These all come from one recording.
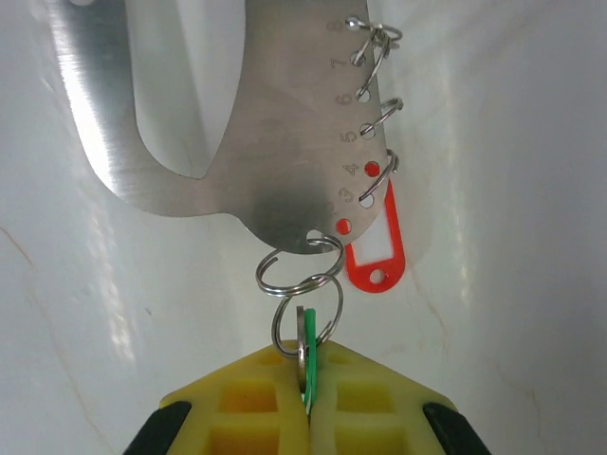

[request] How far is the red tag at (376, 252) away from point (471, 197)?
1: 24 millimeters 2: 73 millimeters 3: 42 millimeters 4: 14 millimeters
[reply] 3
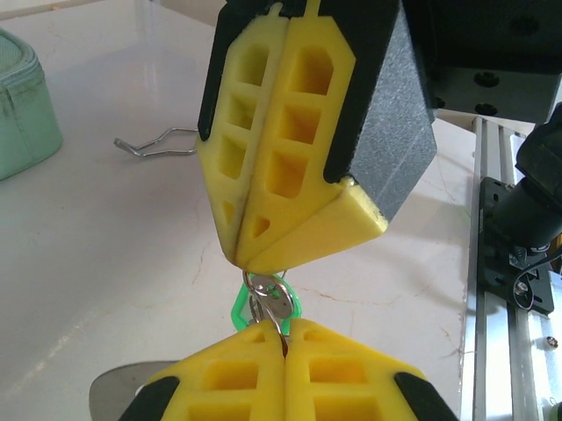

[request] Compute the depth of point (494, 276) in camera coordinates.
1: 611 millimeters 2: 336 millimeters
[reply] 2
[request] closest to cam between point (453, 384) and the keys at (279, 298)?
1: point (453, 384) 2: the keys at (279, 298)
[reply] 2
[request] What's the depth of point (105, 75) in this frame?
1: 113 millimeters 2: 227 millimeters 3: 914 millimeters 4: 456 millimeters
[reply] 4
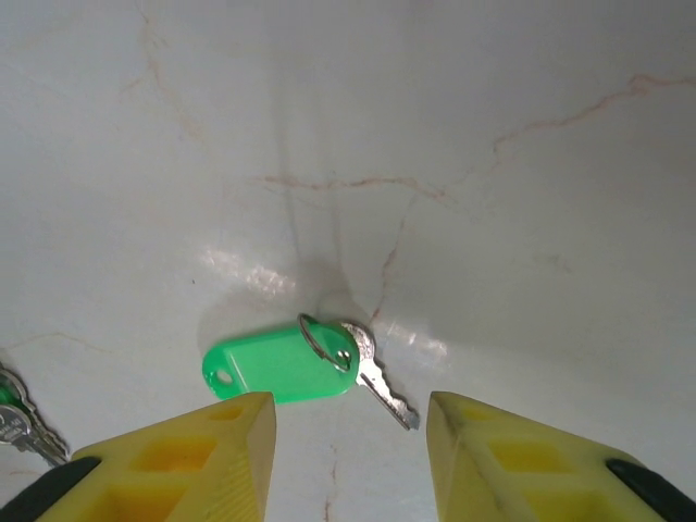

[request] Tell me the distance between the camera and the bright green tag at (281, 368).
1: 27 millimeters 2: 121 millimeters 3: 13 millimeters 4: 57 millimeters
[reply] 2
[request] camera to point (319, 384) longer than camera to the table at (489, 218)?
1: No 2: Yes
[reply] 2
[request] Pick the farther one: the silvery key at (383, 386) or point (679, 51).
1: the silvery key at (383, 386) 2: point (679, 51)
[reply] 1
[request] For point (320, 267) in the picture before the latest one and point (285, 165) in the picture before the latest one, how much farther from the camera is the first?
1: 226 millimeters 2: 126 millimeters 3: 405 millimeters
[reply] 1
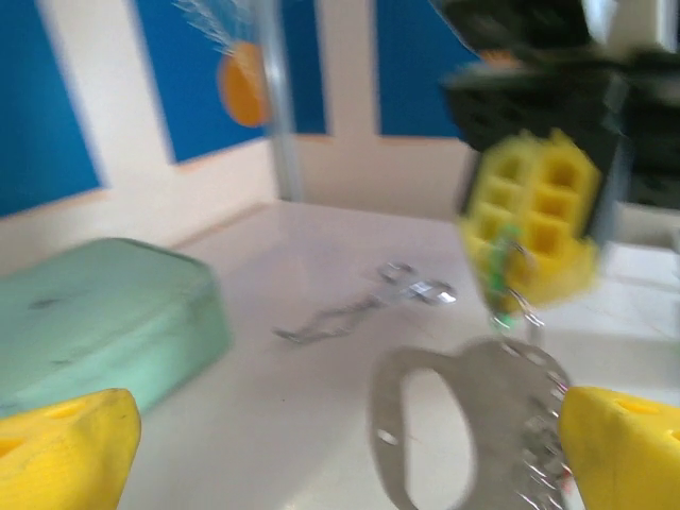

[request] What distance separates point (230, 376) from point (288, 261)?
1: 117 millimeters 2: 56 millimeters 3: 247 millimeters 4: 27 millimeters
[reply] 3
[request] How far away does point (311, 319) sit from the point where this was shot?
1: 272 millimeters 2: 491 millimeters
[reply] 2
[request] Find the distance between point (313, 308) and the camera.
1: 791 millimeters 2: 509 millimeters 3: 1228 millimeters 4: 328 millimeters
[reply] 2
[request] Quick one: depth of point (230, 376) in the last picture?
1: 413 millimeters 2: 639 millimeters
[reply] 1
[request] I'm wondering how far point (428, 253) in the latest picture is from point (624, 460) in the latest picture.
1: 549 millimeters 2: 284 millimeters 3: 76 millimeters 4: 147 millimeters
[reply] 1
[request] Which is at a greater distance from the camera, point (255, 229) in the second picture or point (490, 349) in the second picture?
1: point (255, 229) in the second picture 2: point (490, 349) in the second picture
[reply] 2
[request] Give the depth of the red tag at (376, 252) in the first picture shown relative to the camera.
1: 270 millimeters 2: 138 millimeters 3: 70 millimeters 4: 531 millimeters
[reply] 2
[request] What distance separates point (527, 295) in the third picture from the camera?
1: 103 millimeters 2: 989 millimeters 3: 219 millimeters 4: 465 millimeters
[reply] 1
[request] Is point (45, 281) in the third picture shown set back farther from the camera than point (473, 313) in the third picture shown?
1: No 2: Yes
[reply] 2
